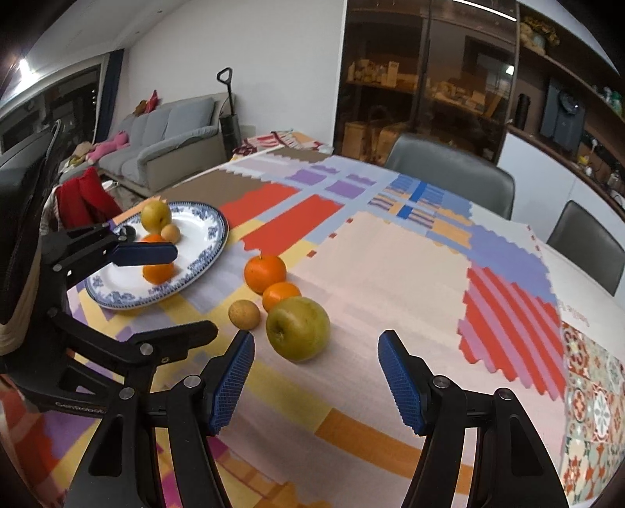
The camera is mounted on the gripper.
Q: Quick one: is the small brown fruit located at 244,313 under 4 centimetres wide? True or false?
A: True
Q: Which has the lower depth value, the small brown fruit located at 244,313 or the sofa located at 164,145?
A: Out of the small brown fruit located at 244,313 and the sofa located at 164,145, closest to the camera is the small brown fruit.
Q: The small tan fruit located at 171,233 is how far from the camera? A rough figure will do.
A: The distance between the lens and the small tan fruit located at 171,233 is 27 centimetres.
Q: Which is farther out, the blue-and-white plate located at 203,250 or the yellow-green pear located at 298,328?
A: Ranking the blue-and-white plate located at 203,250 and the yellow-green pear located at 298,328 by depth, the farther comes out as the blue-and-white plate.
